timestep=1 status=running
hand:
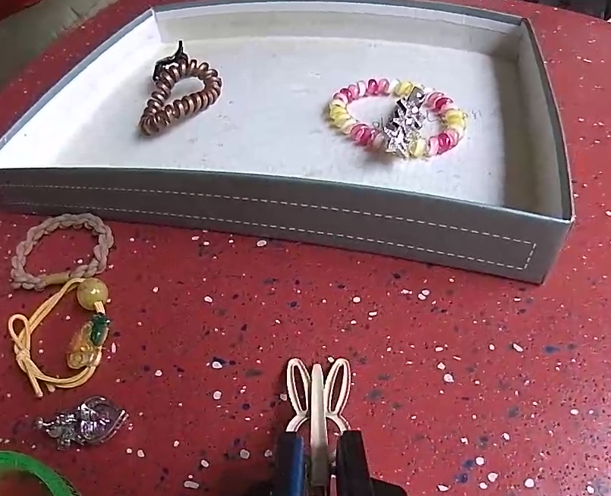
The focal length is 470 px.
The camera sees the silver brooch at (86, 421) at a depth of 14.7cm.
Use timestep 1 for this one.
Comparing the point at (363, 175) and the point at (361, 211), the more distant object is the point at (363, 175).
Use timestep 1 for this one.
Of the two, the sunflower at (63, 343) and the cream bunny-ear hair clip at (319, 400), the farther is the sunflower.
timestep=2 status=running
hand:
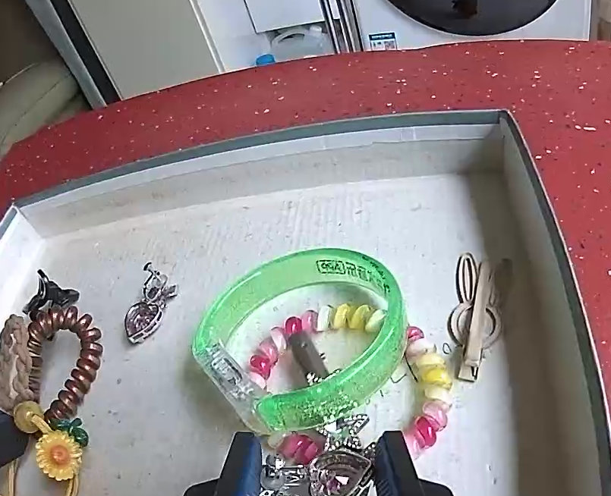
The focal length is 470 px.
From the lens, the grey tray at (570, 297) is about 12.7cm away.
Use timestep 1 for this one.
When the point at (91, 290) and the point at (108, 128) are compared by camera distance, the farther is the point at (108, 128).
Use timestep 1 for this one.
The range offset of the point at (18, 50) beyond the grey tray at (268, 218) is 64.3cm.
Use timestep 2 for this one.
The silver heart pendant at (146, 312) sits 20.0cm from the camera.
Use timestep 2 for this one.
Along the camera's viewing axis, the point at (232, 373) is 14.8cm out.
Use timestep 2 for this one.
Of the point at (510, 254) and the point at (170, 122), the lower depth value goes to the point at (510, 254).
